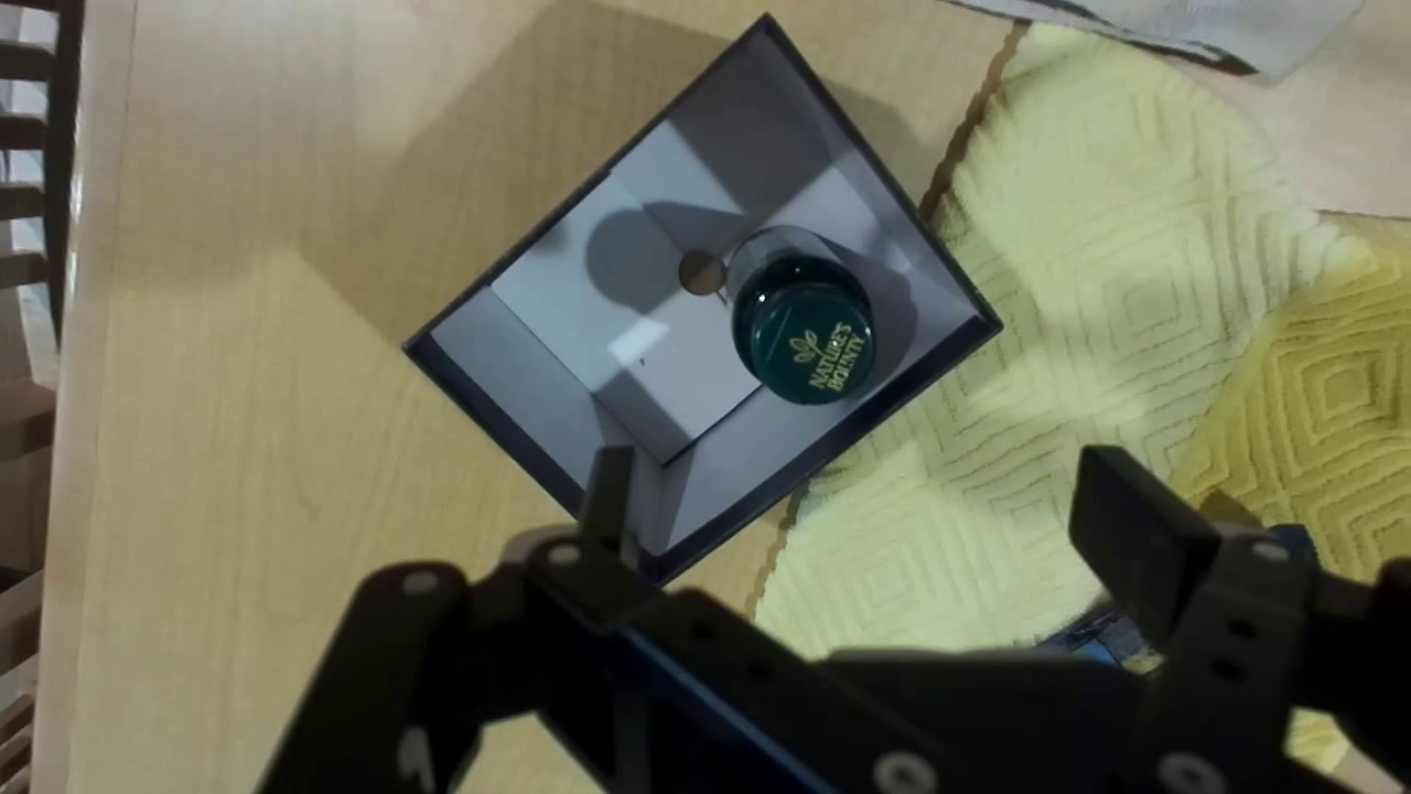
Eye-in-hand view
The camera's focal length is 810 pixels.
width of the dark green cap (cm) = 4
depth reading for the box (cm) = 36
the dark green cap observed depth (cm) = 26
